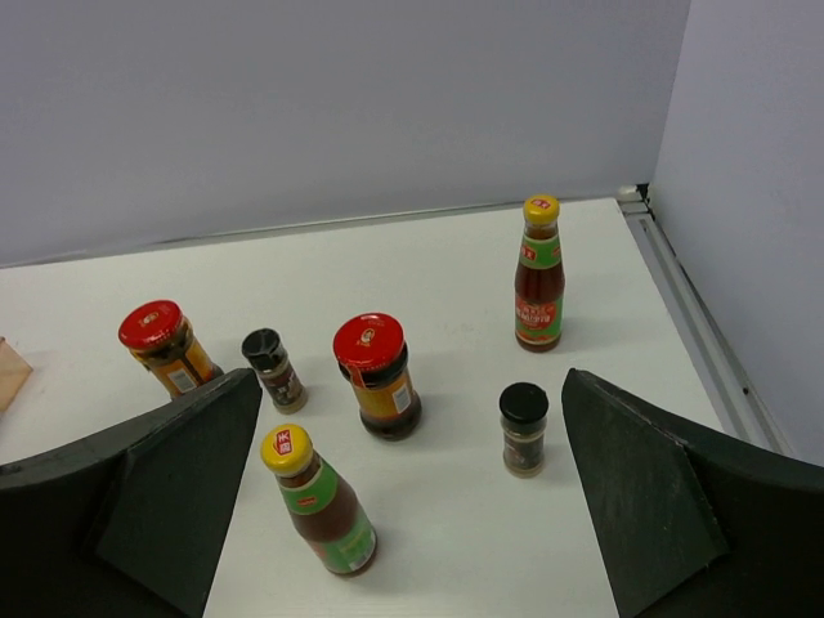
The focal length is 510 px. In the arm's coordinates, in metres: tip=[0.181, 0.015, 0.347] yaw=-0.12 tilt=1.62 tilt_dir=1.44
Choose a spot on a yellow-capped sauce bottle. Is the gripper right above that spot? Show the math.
Yellow-capped sauce bottle: pixel (322, 500)
Going straight down, the gripper lands: below the image
Gap right in the image: about -0.098 m
Gap up in the image: about 0.063 m
Image right, in the arm's axes = (cos(yaw), sin(yaw)) = (cos(-0.12), sin(-0.12)) = (0.993, -0.120)
Image up, in the arm's axes = (-sin(yaw), cos(yaw)) = (0.120, 0.993)
Move = gap right * image right + gap up * image up = -0.098 * (0.993, -0.120) + 0.063 * (0.120, 0.993) = (-0.090, 0.074) m
New position = tip + move = (0.181, 0.015) + (-0.090, 0.074) = (0.091, 0.089) m
Distance to move = sqrt((-0.090)^2 + 0.074^2) = 0.117 m
Lined up (within 0.02 m)? 0.117 >= 0.02, so no
